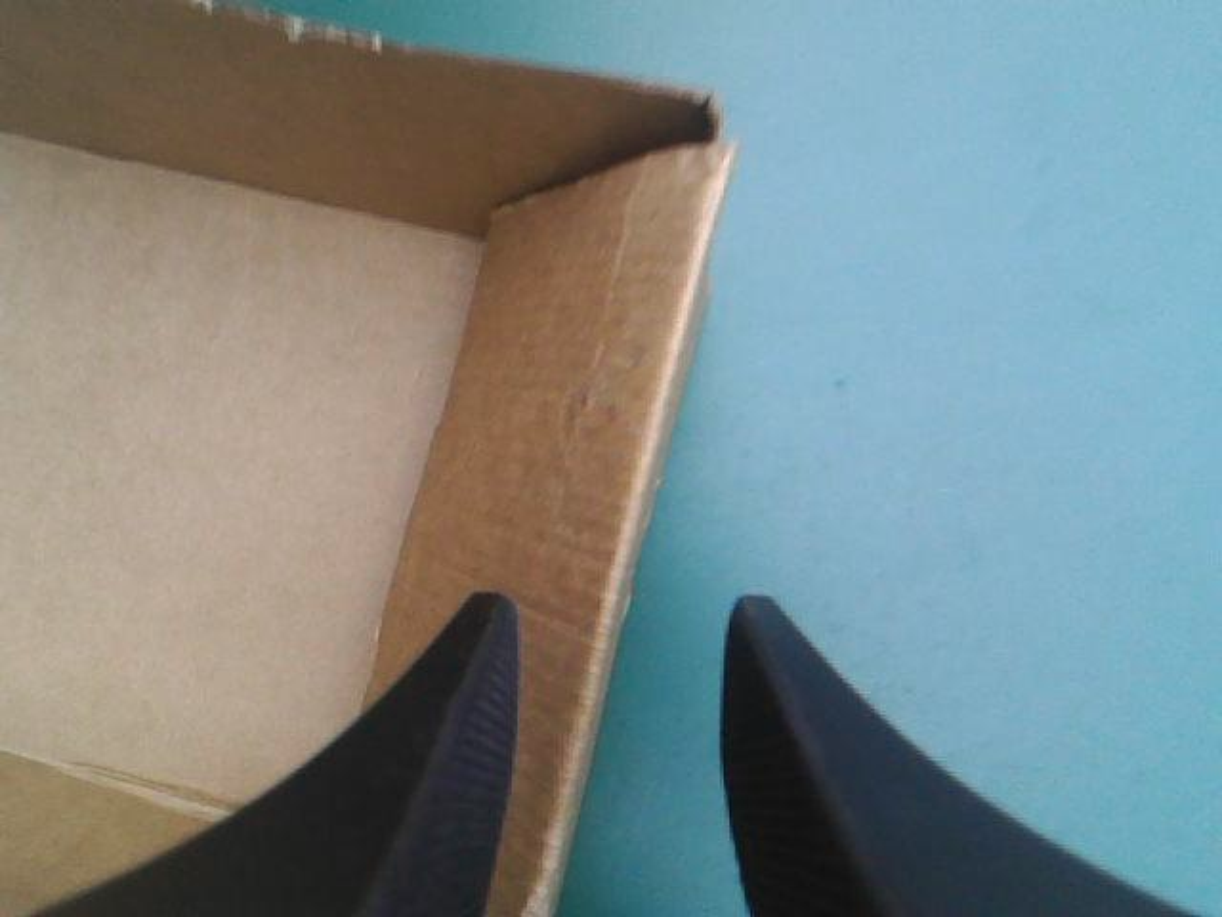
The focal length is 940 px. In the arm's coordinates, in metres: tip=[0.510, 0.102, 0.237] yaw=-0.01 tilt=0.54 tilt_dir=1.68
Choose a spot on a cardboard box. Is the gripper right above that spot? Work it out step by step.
Cardboard box: at (346, 291)
Going straight down, the gripper lands at: (645, 616)
Gap right in the picture ≈ -0.089 m
Gap up in the picture ≈ 0.093 m
Picture right, in the arm's axes = (cos(yaw), sin(yaw)) = (cos(-0.01), sin(-0.01)) = (1.000, -0.010)
Picture up, in the arm's axes = (-sin(yaw), cos(yaw)) = (0.010, 1.000)
Move = gap right × picture right + gap up × picture up = -0.089 × (1.000, -0.010) + 0.093 × (0.010, 1.000) = (-0.088, 0.094) m
Target = tip + move = (0.510, 0.102) + (-0.088, 0.094) = (0.422, 0.196) m
Length of the move = √((-0.088)² + 0.094²) = 0.129 m
Lined up (within 0.02 m)? 0.129 ≥ 0.02, so no
